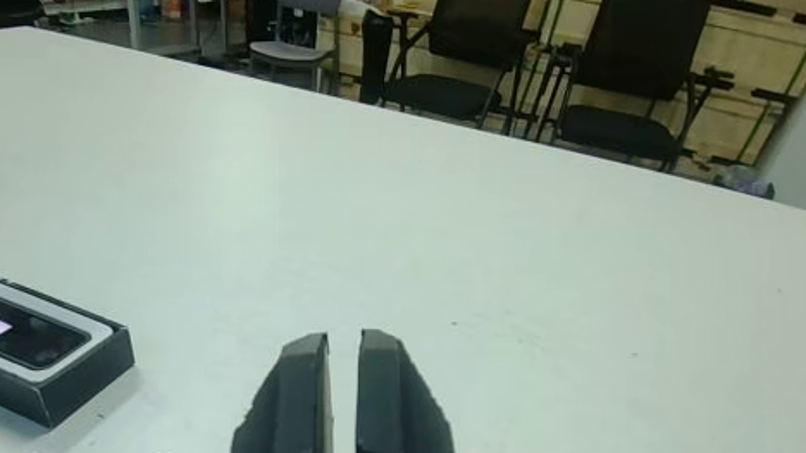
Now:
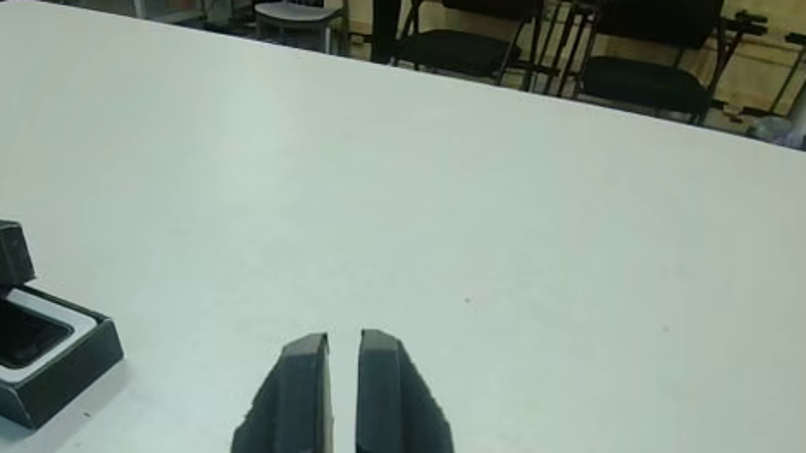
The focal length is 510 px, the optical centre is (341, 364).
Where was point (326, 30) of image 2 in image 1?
[317, 69]
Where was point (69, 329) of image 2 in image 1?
[87, 336]
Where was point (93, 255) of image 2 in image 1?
[104, 270]
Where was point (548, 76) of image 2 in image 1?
[527, 122]
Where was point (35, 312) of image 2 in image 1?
[54, 319]
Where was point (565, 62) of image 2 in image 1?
[544, 110]
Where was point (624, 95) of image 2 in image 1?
[599, 142]
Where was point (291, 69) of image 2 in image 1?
[289, 106]
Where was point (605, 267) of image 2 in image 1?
[580, 297]
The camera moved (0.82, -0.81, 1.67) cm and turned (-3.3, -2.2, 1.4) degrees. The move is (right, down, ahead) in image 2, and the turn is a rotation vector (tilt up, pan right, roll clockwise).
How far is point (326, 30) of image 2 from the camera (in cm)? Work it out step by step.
Same point in image 1: (317, 69)
Lens distortion: small
With the camera's turn undone = (317, 69) rotated by (3.3, 2.2, -1.4) degrees = (328, 29)
Parallax in x = 328 - 326 = 2 px, too small to triangulate
Depth: about 233.3 cm
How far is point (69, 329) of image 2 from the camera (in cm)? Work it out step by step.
Same point in image 1: (87, 336)
Lens distortion: small
With the camera's turn undone = (87, 336) rotated by (3.3, 2.2, -1.4) degrees = (109, 313)
Parallax in x = 109 - 69 = 40 px
Pixels from centre = 109 - 341 = -232 px
Depth = (focal length * move right - pixels from centre * move ahead) / parallax = (510 * 0.82 - (-232) * 1.67) / 40 = (418.2 - (-387.44)) / 40 = 805.64 / 40 = 20.1 cm
